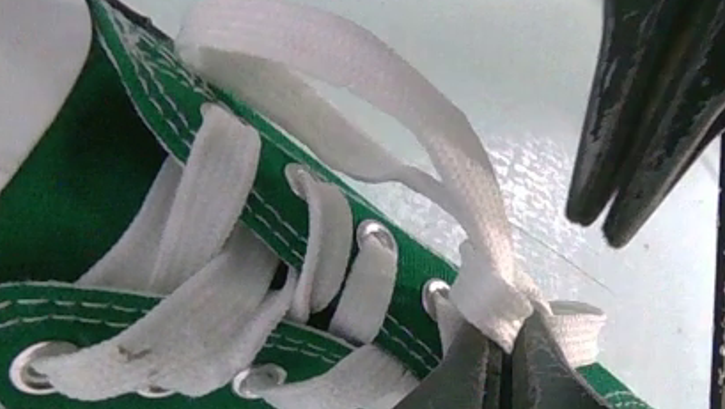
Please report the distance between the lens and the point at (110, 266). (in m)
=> Roughly 0.128 meters.
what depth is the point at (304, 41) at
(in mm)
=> Estimated at 117 millimeters.
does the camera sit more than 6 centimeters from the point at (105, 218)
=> Yes.
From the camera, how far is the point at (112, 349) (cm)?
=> Estimated at 11.8 centimeters.
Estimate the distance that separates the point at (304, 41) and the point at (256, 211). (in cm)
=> I'd say 3.1 centimeters.
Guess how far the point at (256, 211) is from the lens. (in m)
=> Estimated at 0.133 meters.
